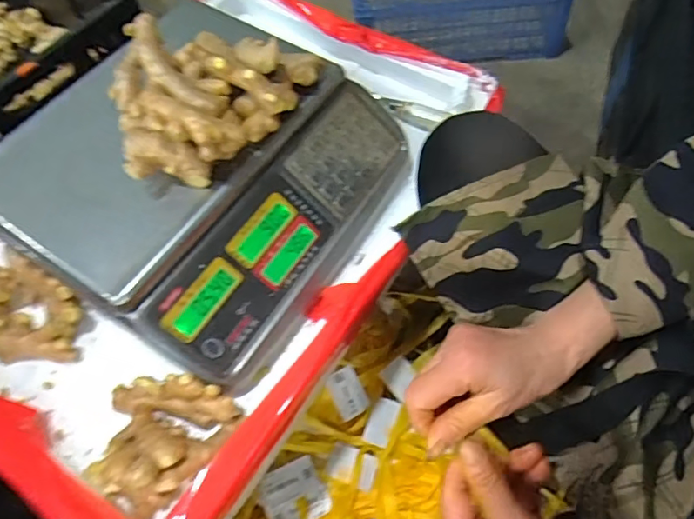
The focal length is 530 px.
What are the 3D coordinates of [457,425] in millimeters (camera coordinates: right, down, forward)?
(73, 107, 352)

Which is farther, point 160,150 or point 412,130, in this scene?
point 412,130

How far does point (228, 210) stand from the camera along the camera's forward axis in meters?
0.49

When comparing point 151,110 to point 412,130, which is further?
point 412,130

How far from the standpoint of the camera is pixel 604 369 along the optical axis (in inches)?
16.54

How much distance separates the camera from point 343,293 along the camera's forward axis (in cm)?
51.5

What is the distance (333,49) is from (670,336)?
526mm

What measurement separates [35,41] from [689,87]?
1199mm

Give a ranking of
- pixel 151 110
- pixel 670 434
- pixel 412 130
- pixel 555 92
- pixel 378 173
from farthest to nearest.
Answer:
pixel 555 92 > pixel 412 130 > pixel 378 173 > pixel 151 110 > pixel 670 434

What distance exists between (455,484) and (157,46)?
1.408 ft

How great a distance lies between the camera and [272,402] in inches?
19.16

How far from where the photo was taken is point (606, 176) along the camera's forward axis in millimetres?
436

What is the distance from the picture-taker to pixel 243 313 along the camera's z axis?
50.4 centimetres

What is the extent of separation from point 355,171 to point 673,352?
1.108ft

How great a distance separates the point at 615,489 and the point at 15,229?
0.53 metres

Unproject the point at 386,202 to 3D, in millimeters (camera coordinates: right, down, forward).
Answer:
(44, -64, 584)

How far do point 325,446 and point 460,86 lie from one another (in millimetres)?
467

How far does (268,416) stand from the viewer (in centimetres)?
48.3

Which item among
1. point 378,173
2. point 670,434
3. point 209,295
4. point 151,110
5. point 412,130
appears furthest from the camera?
point 412,130

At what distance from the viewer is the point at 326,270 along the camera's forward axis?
1.804 ft

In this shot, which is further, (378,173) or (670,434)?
(378,173)

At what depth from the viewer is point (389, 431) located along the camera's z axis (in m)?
0.69

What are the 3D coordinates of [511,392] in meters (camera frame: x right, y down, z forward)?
(0.109, 0.087, 0.351)
